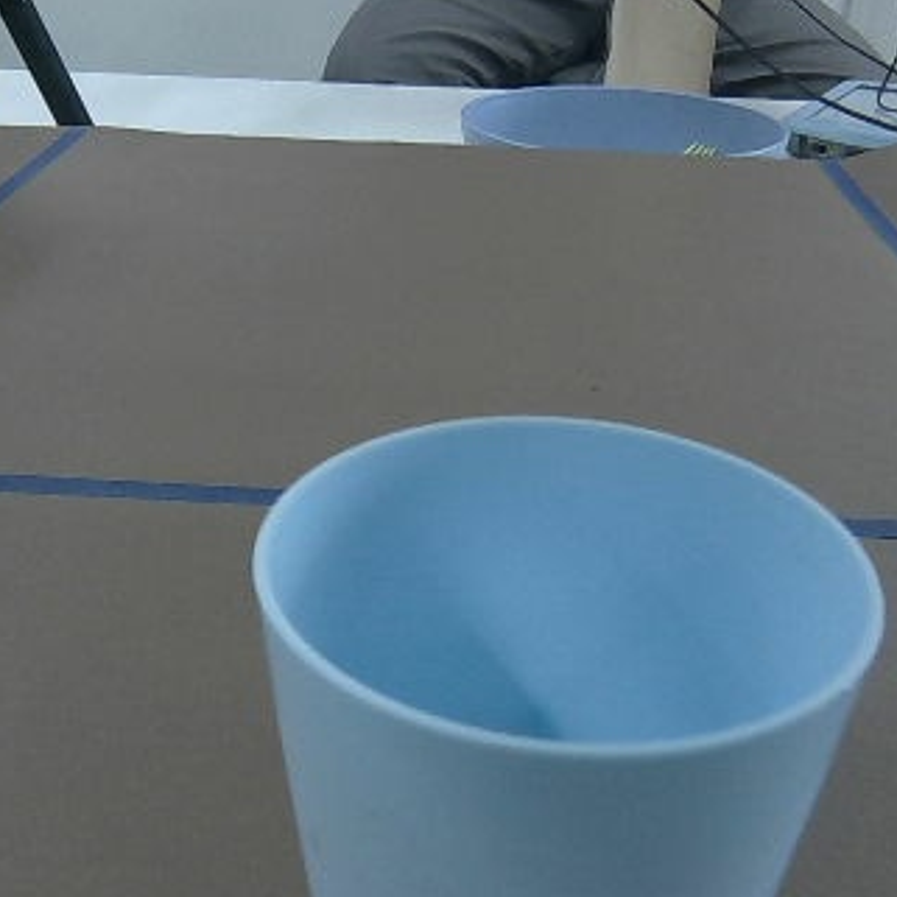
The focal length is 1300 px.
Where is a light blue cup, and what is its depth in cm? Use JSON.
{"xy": [574, 649], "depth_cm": 20.9}
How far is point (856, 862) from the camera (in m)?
0.240
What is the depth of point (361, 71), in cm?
136.5
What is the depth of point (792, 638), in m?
0.183
